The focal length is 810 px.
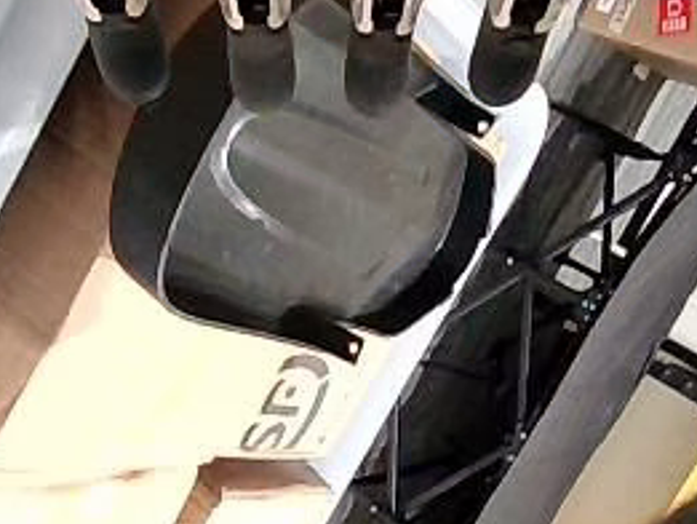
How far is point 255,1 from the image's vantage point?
140 mm

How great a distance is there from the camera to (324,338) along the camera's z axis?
41.8 centimetres

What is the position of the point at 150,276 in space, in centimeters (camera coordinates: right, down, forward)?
(-7.4, 0.5, 30.0)

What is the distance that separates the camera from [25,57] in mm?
300

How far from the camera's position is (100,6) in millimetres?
131

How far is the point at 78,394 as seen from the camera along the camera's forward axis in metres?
0.360

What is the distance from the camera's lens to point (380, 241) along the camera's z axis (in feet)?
1.444

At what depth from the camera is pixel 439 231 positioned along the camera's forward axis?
19.14 inches

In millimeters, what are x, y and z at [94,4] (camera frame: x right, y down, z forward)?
(-42, -43, 131)

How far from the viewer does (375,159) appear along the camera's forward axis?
0.399 meters

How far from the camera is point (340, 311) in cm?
44.0
